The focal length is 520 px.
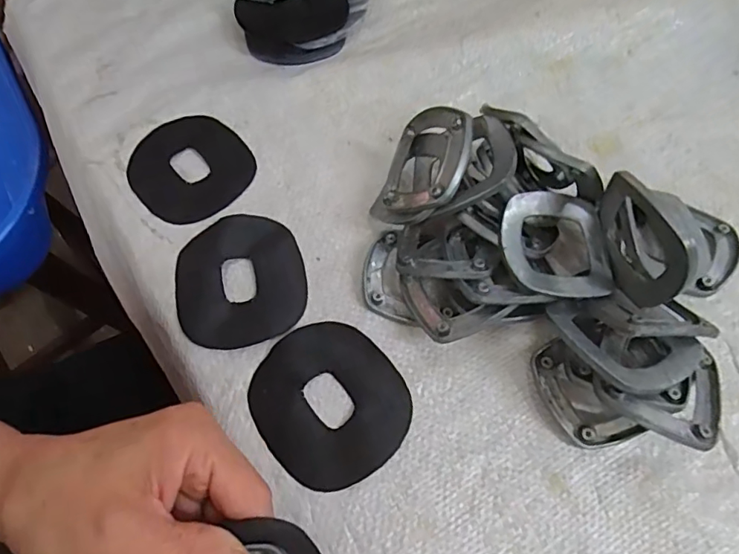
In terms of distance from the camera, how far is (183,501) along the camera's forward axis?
8.14 inches

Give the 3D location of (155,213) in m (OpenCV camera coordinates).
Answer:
(-0.137, -0.041, 0.320)

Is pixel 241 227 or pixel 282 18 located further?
pixel 282 18

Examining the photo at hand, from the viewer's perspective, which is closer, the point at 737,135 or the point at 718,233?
the point at 718,233

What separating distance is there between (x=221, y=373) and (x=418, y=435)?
111 millimetres

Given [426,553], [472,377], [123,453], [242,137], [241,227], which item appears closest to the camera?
[123,453]

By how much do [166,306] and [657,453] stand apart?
0.272 m

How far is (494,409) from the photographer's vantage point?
28.1 cm

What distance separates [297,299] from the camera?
30.1cm

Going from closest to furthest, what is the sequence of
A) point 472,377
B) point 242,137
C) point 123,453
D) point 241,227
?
1. point 123,453
2. point 472,377
3. point 241,227
4. point 242,137

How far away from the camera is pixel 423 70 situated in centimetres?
36.5

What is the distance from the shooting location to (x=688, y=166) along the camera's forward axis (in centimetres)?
34.6

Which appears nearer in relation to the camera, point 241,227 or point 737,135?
point 241,227

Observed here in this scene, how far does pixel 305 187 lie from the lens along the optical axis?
0.335 metres

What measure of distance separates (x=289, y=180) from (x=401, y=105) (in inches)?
3.75

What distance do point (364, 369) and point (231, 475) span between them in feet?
0.334

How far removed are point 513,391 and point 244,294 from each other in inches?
6.24

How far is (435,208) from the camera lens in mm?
278

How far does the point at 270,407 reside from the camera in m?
0.275

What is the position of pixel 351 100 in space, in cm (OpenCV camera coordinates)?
(-1.3, -12.5, 36.3)

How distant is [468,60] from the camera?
1.208 feet

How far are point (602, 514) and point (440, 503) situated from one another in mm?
76

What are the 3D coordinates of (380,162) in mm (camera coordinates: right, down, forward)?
(6, -76, 342)
